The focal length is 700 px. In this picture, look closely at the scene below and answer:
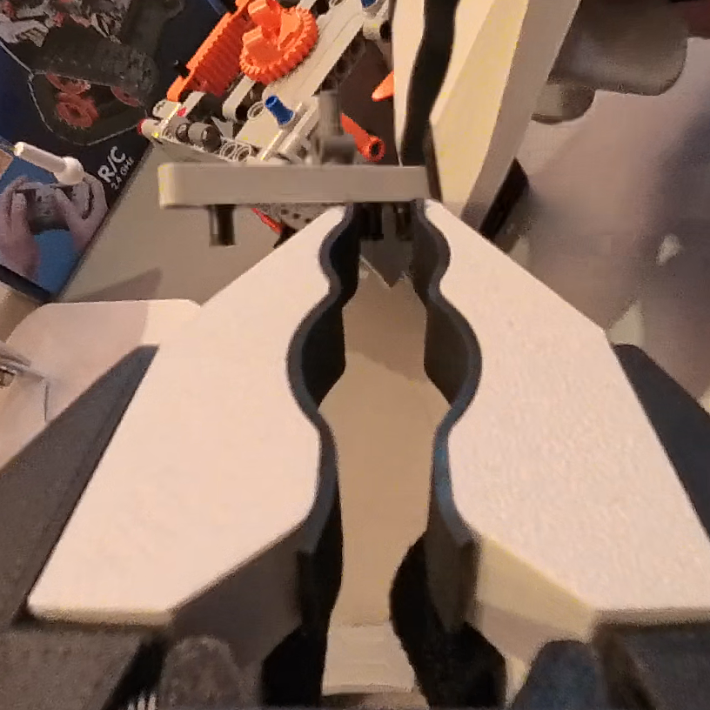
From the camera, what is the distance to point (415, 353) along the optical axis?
271mm

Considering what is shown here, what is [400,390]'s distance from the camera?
0.880 ft

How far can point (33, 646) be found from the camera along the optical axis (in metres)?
0.07

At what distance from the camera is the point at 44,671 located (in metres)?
0.06

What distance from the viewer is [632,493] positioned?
0.244 feet

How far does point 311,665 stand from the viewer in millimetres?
238

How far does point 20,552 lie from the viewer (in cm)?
7.2
